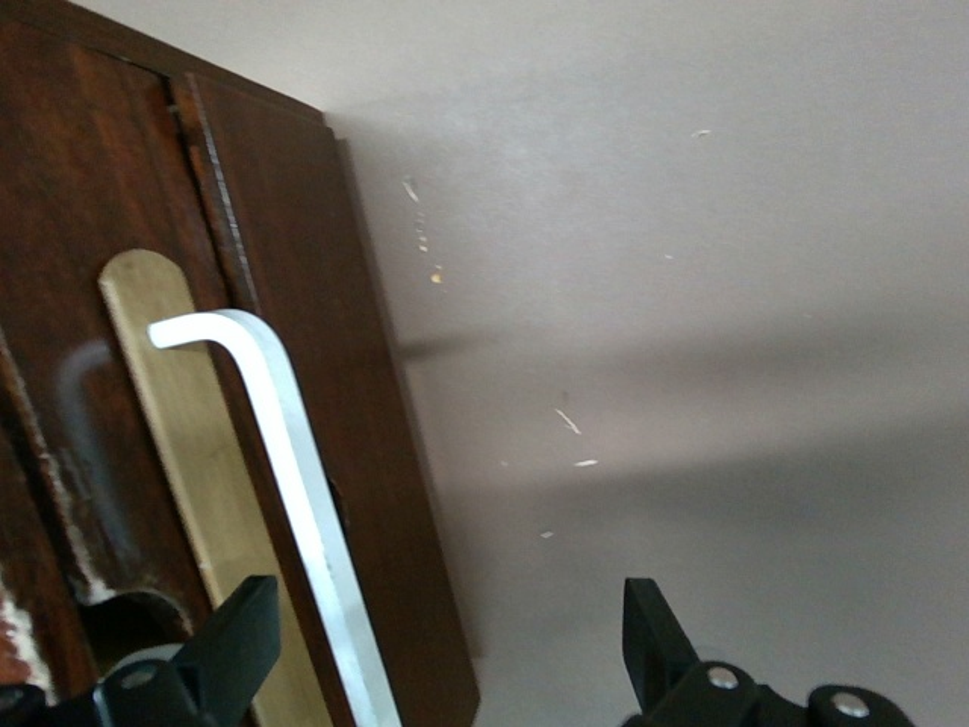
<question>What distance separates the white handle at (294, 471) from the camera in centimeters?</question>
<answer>15.8 cm</answer>
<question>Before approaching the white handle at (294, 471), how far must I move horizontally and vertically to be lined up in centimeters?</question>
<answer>Left 4.2 cm and up 3.5 cm</answer>
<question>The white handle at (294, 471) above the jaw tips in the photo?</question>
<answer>Yes</answer>
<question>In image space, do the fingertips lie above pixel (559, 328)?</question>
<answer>No</answer>
